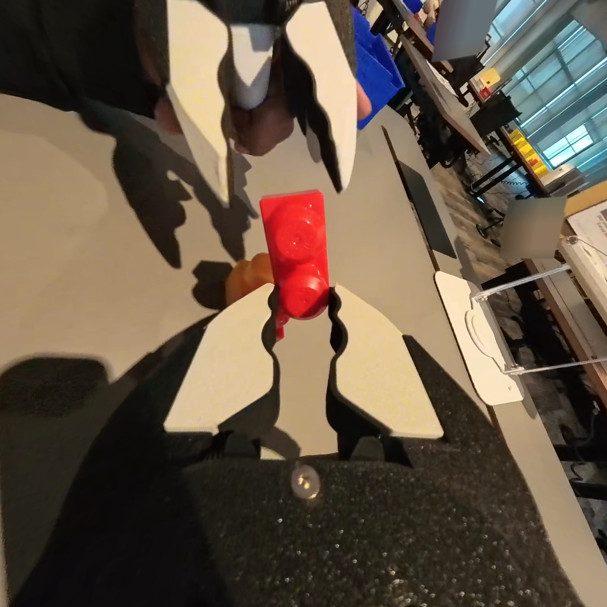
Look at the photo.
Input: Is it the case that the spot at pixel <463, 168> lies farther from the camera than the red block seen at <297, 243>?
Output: yes
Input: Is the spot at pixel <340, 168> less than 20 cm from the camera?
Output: yes
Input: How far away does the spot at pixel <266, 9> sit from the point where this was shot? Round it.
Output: 13 cm
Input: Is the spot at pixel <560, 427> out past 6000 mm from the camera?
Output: no
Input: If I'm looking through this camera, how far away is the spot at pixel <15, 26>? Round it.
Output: 18 cm
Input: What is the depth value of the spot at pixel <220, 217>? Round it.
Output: 25 cm
